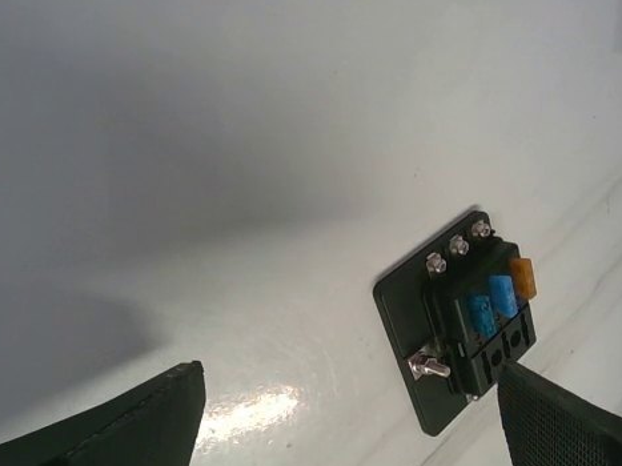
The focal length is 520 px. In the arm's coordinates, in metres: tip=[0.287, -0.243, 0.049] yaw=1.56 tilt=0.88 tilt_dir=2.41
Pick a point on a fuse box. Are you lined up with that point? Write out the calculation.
Fuse box: at (454, 302)
Where the gripper would land if it went straight down: (257, 333)
Offset right in the picture ≈ 0.079 m
Offset up in the picture ≈ 0.002 m
Picture right, in the arm's axes = (cos(yaw), sin(yaw)) = (cos(1.56), sin(1.56)) = (0.011, 1.000)
Picture up, in the arm's axes = (-sin(yaw), cos(yaw)) = (-1.000, 0.011)
Move = offset right × picture right + offset up × picture up = 0.079 × (0.011, 1.000) + 0.002 × (-1.000, 0.011) = (-0.001, 0.079) m
New position = tip + move = (0.287, -0.243) + (-0.001, 0.079) = (0.286, -0.164) m
Distance to move = √((-0.001)² + 0.079²) = 0.079 m
Lined up (within 0.02 m)? 0.079 ≥ 0.02, so no
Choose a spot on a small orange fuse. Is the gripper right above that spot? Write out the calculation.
Small orange fuse: at (520, 266)
Where the gripper would land if it went straight down: (257, 333)
Offset right in the picture ≈ 0.113 m
Offset up in the picture ≈ 0.013 m
Picture right, in the arm's axes = (cos(yaw), sin(yaw)) = (cos(1.56), sin(1.56)) = (0.011, 1.000)
Picture up, in the arm's axes = (-sin(yaw), cos(yaw)) = (-1.000, 0.011)
Move = offset right × picture right + offset up × picture up = 0.113 × (0.011, 1.000) + 0.013 × (-1.000, 0.011) = (-0.012, 0.113) m
New position = tip + move = (0.287, -0.243) + (-0.012, 0.113) = (0.275, -0.130) m
Distance to move = √((-0.012)² + 0.113²) = 0.114 m
Lined up (within 0.02 m)? 0.114 ≥ 0.02, so no
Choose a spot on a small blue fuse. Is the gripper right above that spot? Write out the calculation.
Small blue fuse: at (502, 293)
Where the gripper would land if it went straight down: (257, 333)
Offset right in the picture ≈ 0.100 m
Offset up in the picture ≈ 0.004 m
Picture right, in the arm's axes = (cos(yaw), sin(yaw)) = (cos(1.56), sin(1.56)) = (0.011, 1.000)
Picture up, in the arm's axes = (-sin(yaw), cos(yaw)) = (-1.000, 0.011)
Move = offset right × picture right + offset up × picture up = 0.100 × (0.011, 1.000) + 0.004 × (-1.000, 0.011) = (-0.003, 0.100) m
New position = tip + move = (0.287, -0.243) + (-0.003, 0.100) = (0.284, -0.143) m
Distance to move = √((-0.003)² + 0.100²) = 0.100 m
Lined up (within 0.02 m)? 0.100 ≥ 0.02, so no
